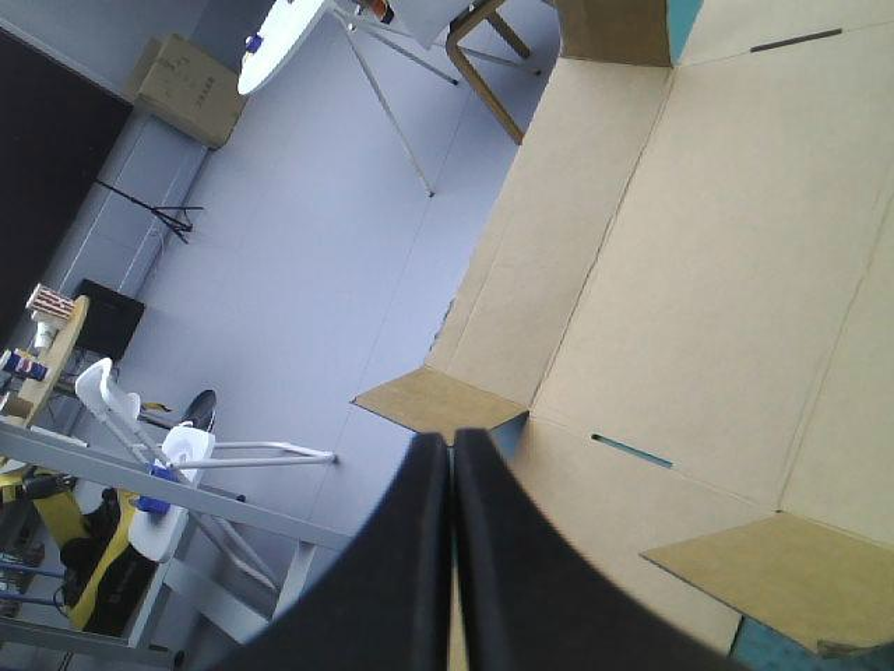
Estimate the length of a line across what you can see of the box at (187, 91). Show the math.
Actual span ≈ 68.9 cm
Edge pixels: (170, 123), (208, 56)
Span in the image = √((208 − 170)² + (123 − 56)²) = 77 px
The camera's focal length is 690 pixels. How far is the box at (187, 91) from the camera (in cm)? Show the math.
Depth = focal length × actual span / span in the image = 690 × 68.9 / 77 = 617.4 cm
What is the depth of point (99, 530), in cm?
322.8
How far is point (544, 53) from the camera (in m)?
2.57
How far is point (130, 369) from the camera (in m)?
5.00
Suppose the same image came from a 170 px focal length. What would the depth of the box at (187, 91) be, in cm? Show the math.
Depth = focal length × actual span / span in the image = 170 × 68.9 / 77 = 152.1 cm
